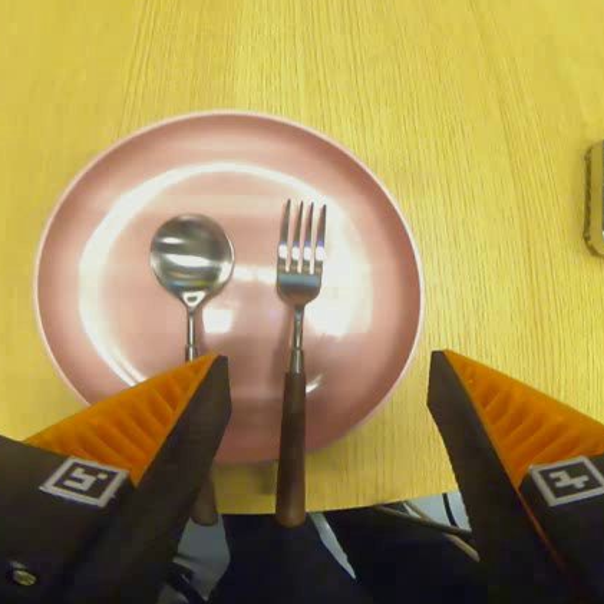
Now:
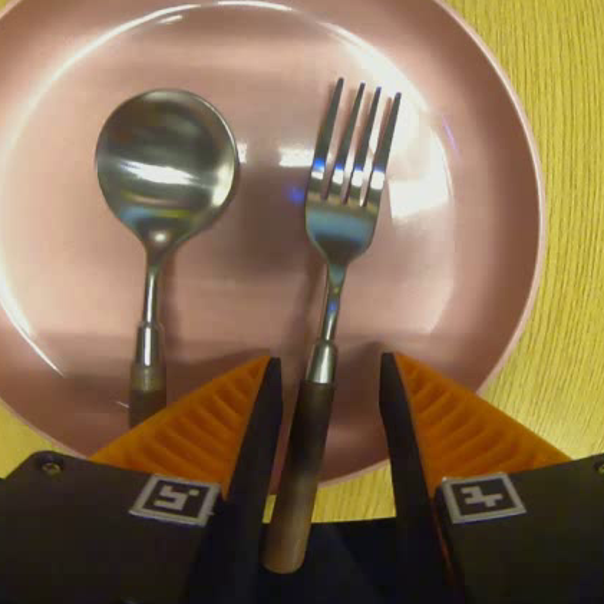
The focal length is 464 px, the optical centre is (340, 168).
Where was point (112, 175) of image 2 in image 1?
[161, 265]
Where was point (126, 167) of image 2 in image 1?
[169, 258]
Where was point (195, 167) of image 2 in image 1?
[209, 255]
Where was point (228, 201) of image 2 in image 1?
[235, 276]
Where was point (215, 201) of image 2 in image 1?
[223, 275]
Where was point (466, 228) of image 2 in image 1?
[380, 280]
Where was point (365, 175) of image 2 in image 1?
[311, 252]
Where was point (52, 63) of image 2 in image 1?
[116, 200]
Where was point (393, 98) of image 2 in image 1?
[323, 205]
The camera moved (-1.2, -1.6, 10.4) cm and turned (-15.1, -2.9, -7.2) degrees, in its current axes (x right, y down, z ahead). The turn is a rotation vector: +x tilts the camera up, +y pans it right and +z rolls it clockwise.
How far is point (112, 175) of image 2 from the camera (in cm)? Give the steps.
In image 1: (161, 265)
Lens distortion: too large to triangulate
Estimated depth ≈ 12.5 cm
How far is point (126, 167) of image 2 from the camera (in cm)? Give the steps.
In image 1: (169, 258)
Lens distortion: too large to triangulate
Estimated depth ≈ 12.5 cm
